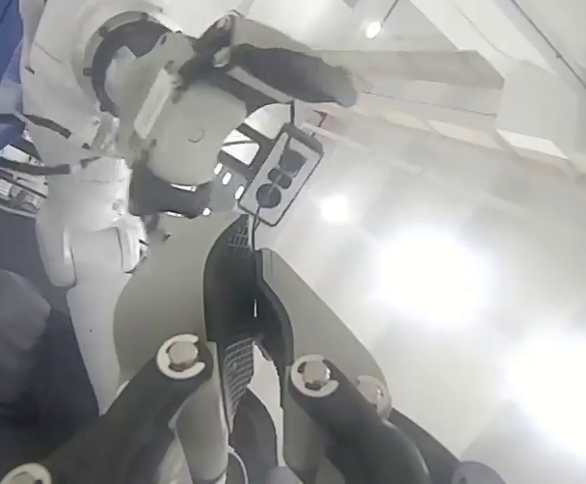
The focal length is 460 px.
Q: Estimate the distance from the camera to point column 454, row 353. [m] Round it.
A: about 5.3 m
Q: how far is point column 545, row 63 from point column 156, row 184 in real life
[m] Round it.
A: about 5.4 m
Q: From the camera, how far is point column 8, row 221 in m? Round it.
A: about 1.9 m
